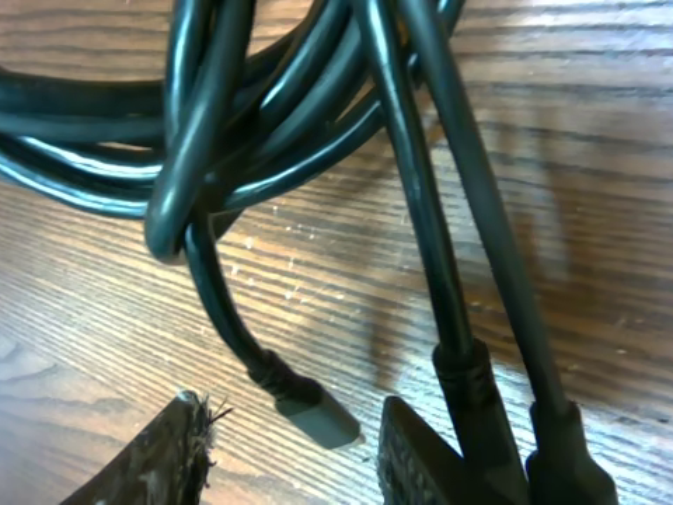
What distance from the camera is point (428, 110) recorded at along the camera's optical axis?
0.11 metres

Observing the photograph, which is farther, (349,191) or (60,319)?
(60,319)

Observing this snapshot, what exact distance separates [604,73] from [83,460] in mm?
247

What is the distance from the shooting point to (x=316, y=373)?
0.14m

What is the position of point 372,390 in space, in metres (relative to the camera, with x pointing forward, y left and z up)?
(0.127, -0.010, -0.038)

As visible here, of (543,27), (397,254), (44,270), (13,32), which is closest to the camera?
(543,27)

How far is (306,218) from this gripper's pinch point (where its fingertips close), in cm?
5.4

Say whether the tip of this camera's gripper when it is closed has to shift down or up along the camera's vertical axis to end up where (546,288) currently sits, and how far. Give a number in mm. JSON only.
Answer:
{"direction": "up", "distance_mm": 27}

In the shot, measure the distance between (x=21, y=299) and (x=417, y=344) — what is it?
192 mm

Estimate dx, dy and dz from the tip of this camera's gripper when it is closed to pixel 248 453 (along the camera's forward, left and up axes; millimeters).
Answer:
(60, 23, -35)

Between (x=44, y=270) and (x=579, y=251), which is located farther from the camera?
(x=44, y=270)

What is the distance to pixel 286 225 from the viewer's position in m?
0.13

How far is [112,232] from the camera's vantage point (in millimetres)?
165

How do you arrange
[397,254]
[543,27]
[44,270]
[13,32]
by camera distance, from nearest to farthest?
[543,27] → [397,254] → [13,32] → [44,270]

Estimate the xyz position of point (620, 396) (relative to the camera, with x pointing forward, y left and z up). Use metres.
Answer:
(0.100, -0.060, -0.030)

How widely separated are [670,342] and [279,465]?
113 millimetres

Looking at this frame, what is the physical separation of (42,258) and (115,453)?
0.09 m

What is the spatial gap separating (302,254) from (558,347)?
0.07 m

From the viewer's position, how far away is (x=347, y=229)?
4.77 inches

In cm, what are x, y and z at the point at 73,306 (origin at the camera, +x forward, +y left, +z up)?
(18.6, 11.3, -2.3)

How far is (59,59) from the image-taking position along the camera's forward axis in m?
0.16

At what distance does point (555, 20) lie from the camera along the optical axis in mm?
92

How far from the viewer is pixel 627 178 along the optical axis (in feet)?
0.30

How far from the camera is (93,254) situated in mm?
173

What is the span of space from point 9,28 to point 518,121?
0.633 feet

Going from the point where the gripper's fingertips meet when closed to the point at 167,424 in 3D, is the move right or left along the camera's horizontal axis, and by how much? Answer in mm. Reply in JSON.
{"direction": "left", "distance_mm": 20}
